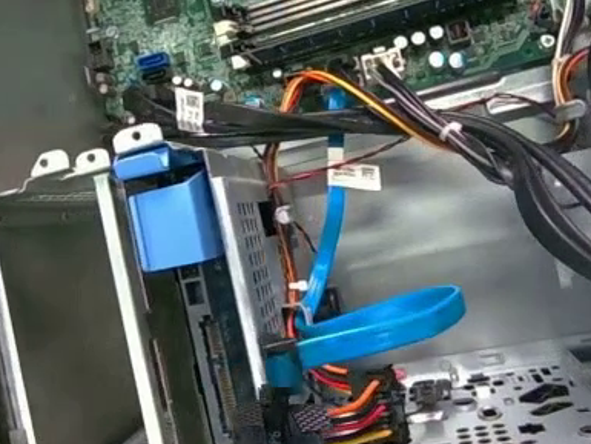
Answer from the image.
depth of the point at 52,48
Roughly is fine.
12 inches

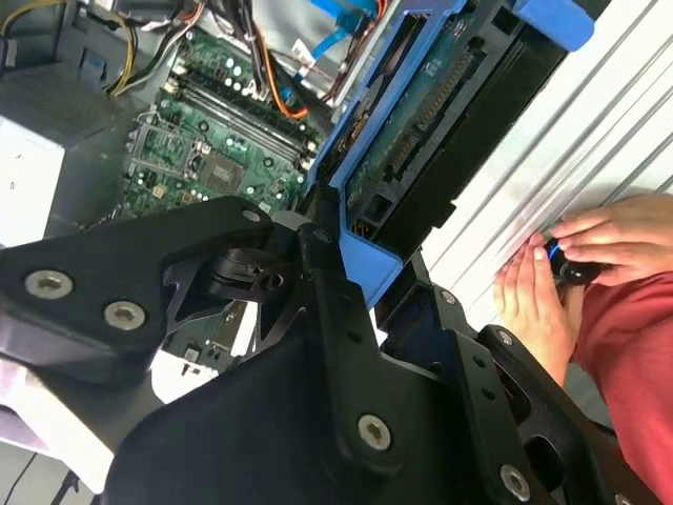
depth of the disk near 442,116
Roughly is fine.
4 inches

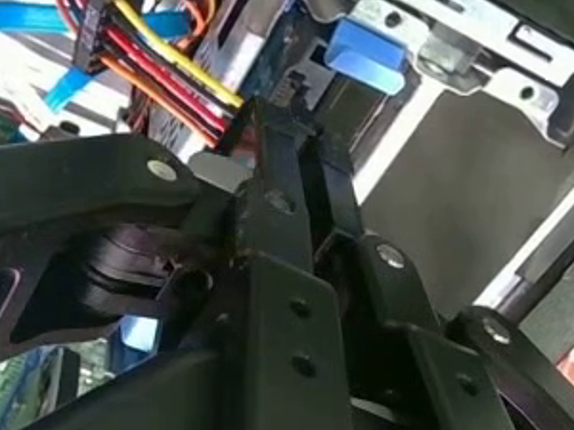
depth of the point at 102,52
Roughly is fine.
6 inches

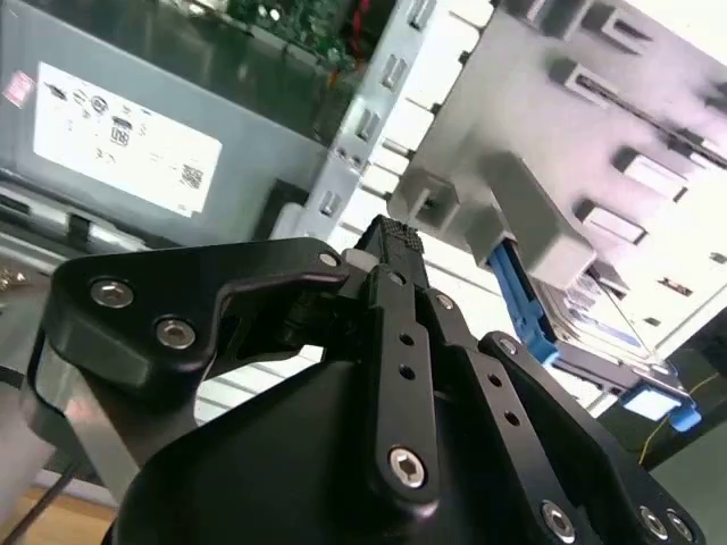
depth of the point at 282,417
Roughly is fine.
3 inches

